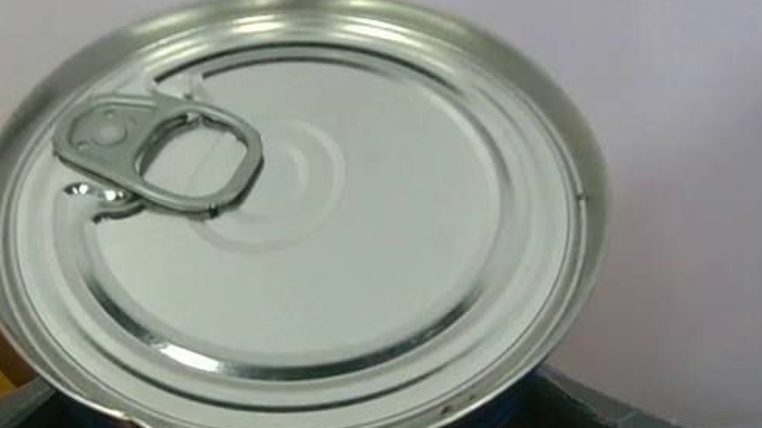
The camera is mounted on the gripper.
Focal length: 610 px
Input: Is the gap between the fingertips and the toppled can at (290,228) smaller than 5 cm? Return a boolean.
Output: False
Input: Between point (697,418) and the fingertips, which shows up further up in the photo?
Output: The fingertips
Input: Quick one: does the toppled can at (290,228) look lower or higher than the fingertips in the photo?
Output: Higher
